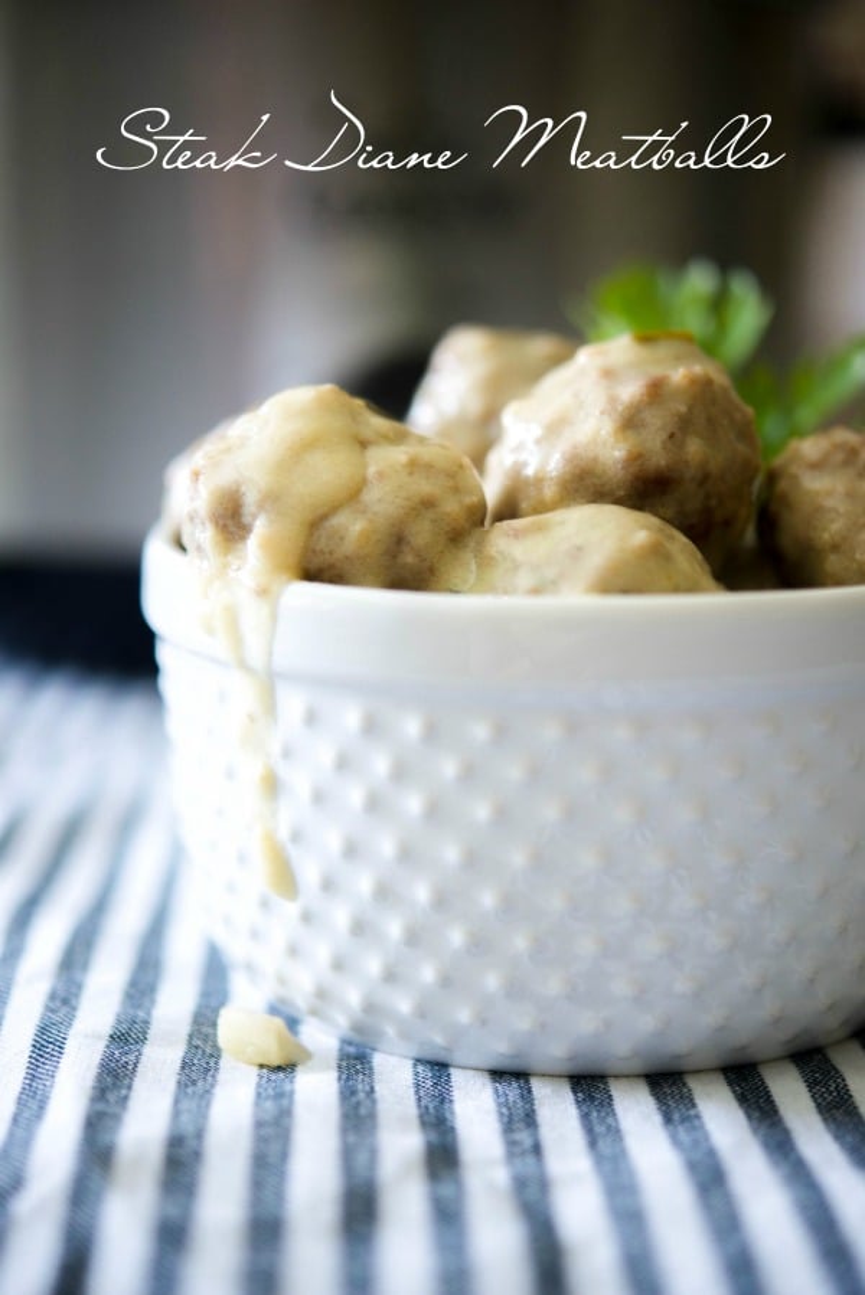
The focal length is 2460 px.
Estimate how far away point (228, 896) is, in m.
0.34
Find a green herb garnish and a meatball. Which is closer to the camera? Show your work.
Green herb garnish: at (682, 307), depth ~ 40.6 cm
Meatball: at (326, 496), depth ~ 32.0 cm
Comparison: 32.0 < 40.6
Answer: meatball
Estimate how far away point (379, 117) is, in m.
0.51
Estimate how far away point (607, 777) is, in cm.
30.9
